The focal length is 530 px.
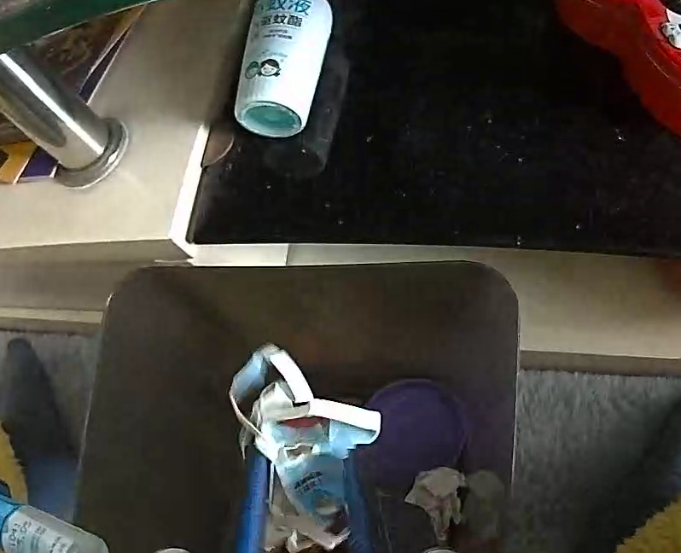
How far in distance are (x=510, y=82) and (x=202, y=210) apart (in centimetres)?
17.9

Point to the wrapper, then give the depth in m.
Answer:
(301, 447), 0.117 m

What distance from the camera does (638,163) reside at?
0.229 m

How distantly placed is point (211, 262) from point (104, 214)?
0.232 ft

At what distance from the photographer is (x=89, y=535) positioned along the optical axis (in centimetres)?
12.0

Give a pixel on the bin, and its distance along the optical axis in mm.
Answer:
(165, 389), 220 mm

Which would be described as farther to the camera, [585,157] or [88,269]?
[88,269]

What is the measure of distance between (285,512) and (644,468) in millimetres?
357

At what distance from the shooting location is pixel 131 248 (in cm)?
27.4

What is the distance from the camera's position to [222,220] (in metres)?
0.265

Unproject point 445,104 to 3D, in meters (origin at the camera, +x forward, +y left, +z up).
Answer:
(0.263, -0.056, 0.091)

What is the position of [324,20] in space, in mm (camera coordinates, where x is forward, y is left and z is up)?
(267, 6, 142)

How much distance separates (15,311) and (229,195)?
1.199 feet

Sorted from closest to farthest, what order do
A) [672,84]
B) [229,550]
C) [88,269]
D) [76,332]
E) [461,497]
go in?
[229,550], [461,497], [672,84], [88,269], [76,332]

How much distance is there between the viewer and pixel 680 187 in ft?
0.725

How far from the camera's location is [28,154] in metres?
0.302

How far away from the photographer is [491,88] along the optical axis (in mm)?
261

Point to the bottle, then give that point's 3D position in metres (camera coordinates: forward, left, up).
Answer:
(42, 538), at (0.114, 0.082, -0.070)

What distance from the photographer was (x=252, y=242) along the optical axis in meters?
0.261
